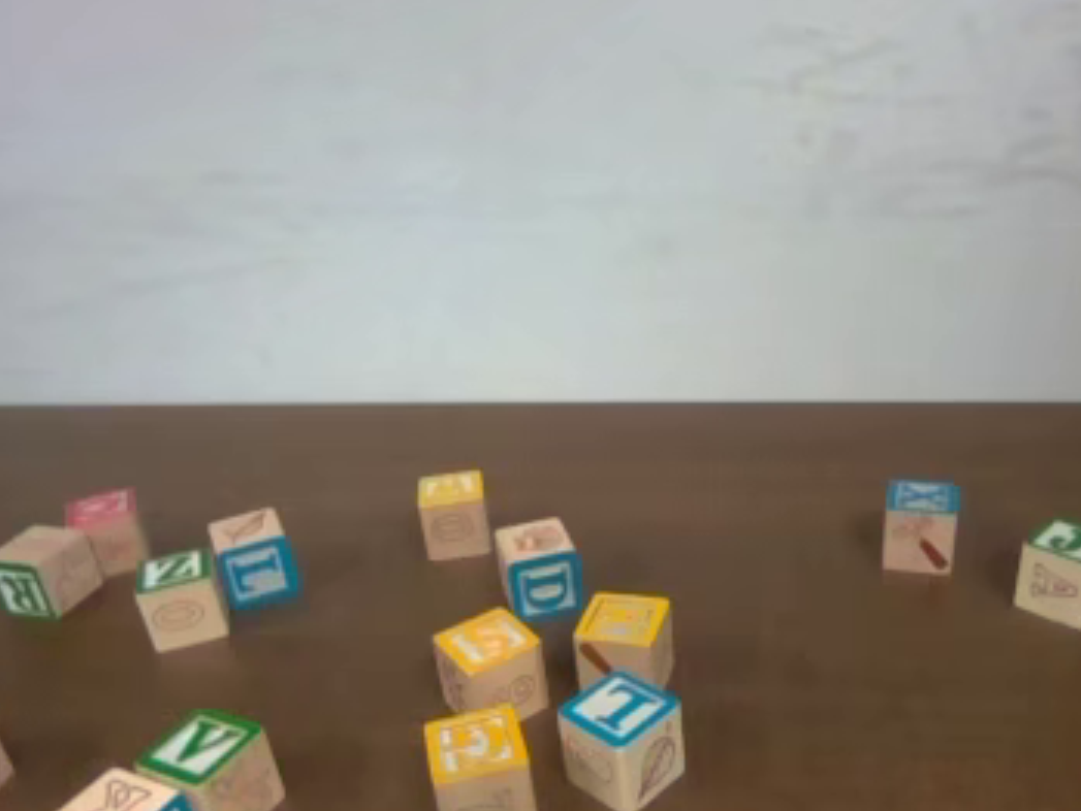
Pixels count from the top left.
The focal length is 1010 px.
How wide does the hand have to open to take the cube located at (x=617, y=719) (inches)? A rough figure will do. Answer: approx. 2 in
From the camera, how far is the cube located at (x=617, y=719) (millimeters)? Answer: approx. 327 mm
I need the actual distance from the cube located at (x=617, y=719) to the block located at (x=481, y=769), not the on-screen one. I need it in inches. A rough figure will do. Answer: approx. 2 in
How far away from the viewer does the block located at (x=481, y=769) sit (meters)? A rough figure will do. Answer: approx. 0.31 m
